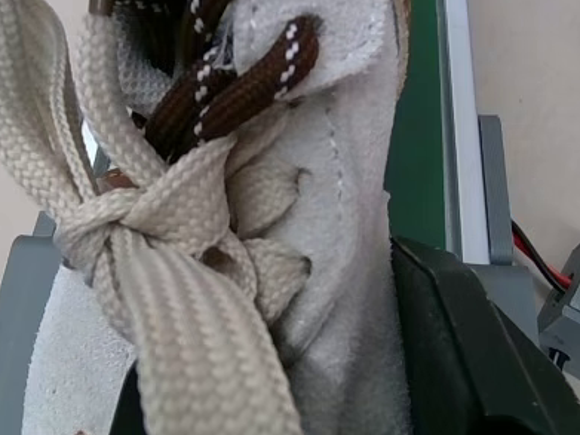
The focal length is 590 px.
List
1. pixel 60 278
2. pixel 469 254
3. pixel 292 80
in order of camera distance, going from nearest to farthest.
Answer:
pixel 292 80, pixel 60 278, pixel 469 254

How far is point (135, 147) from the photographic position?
0.067 metres

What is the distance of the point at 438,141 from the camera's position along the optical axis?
13.5cm

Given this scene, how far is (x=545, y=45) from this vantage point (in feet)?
0.755

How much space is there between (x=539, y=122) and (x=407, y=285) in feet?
0.502

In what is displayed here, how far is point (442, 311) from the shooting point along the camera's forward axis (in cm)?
7.4

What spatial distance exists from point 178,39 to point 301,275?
3.2 centimetres

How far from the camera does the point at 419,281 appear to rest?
84 millimetres

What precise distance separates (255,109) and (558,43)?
8.12 inches

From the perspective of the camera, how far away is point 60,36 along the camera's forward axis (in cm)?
7.1

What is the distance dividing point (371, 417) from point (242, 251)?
0.029 metres

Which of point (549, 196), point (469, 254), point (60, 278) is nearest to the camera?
point (60, 278)

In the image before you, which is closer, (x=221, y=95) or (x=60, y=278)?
(x=221, y=95)

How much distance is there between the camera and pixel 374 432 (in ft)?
0.251

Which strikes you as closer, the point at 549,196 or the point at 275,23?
the point at 275,23

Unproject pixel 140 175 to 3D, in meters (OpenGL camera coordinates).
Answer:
(-0.017, 0.005, -0.067)

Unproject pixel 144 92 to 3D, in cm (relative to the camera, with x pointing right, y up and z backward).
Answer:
(-1.8, 1.5, -7.1)

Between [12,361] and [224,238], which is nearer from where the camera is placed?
[224,238]

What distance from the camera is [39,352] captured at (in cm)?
9.1

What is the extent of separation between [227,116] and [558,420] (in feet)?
0.159

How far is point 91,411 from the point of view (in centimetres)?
8.5

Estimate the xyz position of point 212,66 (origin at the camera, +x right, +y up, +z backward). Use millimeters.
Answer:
(-9, 17, -65)

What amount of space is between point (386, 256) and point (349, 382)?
2.4cm
